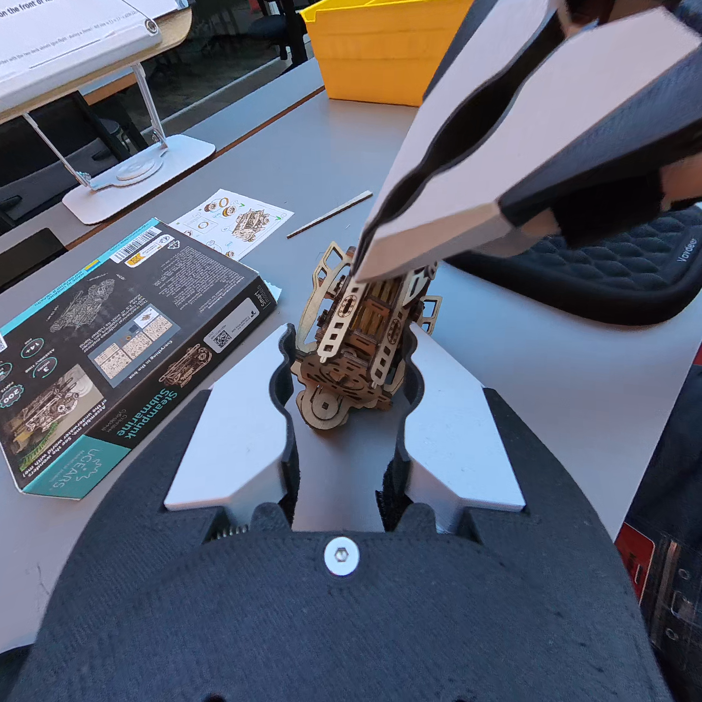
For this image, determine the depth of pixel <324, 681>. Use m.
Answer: I'd say 0.038 m.
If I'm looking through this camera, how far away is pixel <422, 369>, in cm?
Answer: Its depth is about 10.0 cm.
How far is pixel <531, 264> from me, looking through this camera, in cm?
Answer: Approximately 20.4 cm.
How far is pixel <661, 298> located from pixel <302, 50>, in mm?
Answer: Somewhere around 2716 mm.
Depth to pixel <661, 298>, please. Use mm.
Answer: 174 mm, roughly.
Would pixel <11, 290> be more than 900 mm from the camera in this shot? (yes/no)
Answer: no
